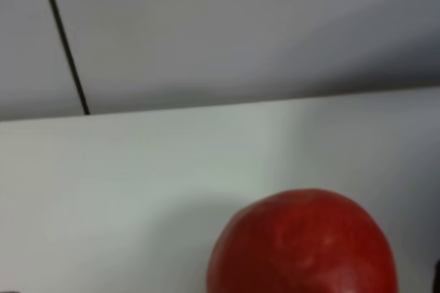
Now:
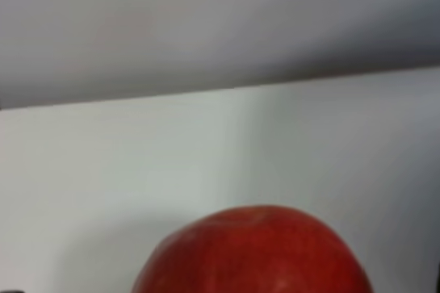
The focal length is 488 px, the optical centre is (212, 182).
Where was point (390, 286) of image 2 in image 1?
[402, 257]
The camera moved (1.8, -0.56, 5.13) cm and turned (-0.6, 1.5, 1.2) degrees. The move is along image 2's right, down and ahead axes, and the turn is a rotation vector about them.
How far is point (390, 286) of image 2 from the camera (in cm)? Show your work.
Match in image 1: (402, 257)
Lens distortion: small
Corrected for the turn = (402, 257) rotated by (0.6, -1.5, -1.2) degrees = (389, 247)
Disparity in y = 247 - 286 = -39 px
Pixels from centre = 247 - 182 = 65 px
Depth = (focal length · move down - pixels from centre · move ahead) / disparity = (488 · (-0.56) - 65 · 5.13) / (-39) = (-273.28 - 333.45) / (-39) = -606.73 / (-39) = 15.6 cm
